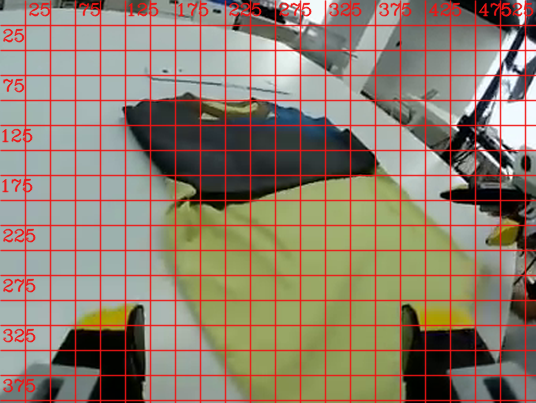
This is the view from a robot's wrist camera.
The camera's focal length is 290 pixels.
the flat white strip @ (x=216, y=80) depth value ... 18 inches.
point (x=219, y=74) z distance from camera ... 19 inches.
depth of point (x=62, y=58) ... 13 inches.
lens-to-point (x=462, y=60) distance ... 138 inches.
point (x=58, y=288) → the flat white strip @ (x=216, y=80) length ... 16 inches.
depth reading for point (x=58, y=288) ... 5 inches.
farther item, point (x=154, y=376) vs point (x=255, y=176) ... Point (x=255, y=176).
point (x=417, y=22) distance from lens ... 151 inches.
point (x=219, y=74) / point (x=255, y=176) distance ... 12 inches.
